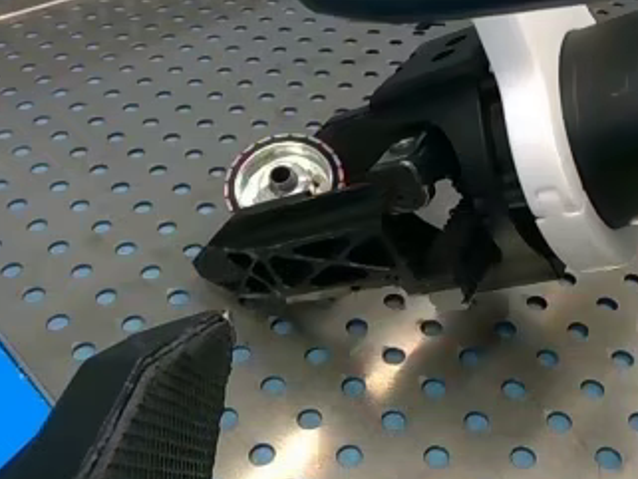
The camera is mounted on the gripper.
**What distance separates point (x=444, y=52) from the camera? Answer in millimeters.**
The depth is 184 millimeters.

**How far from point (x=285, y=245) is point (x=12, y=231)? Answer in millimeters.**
They're about 106 millimeters apart.

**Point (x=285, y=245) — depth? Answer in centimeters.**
Roughly 19.6 centimeters.

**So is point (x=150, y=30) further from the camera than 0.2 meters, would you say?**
yep

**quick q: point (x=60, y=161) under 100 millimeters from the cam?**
nope

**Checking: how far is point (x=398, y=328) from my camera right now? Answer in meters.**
Depth: 0.222 meters.

